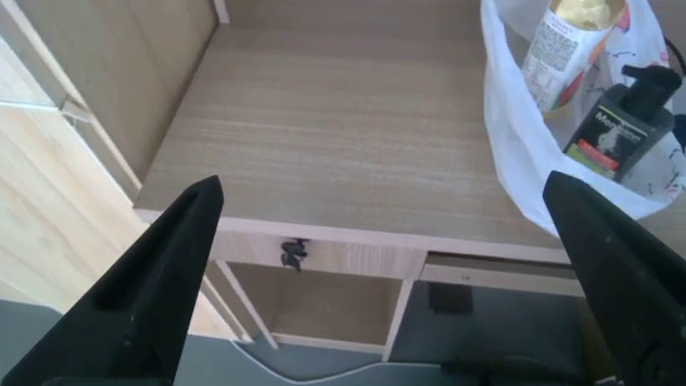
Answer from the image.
[request] Find the distance between the point at <145, 338> and the camera. In centimetres, please.
[reply] 8.2
[request] Give the 3D distance separating the point at <596, 367> and the point at <560, 15>. In centimetres, please.
[reply] 87.8
[request] Camera-to-point at <175, 282> range? In centimetres, please.
[reply] 9.6
[request] The point at <425, 321> or the point at <485, 138>, farther from camera?
[reply] point at <425, 321>
[request] From where the camera is, is the point at <628, 301> the more distant one compared to the point at <560, 15>?
[reply] No.
